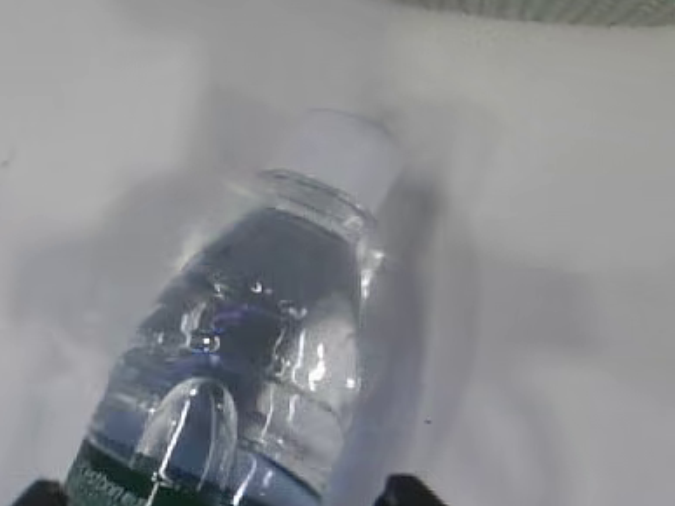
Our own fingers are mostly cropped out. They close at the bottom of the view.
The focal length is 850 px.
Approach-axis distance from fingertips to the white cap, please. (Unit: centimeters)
approximately 10.9 cm
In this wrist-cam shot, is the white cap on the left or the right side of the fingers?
right
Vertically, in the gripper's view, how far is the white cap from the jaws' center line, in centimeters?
up by 2.4 cm
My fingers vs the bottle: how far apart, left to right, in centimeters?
left by 0.4 cm
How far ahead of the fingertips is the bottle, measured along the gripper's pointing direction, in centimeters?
approximately 5.4 cm
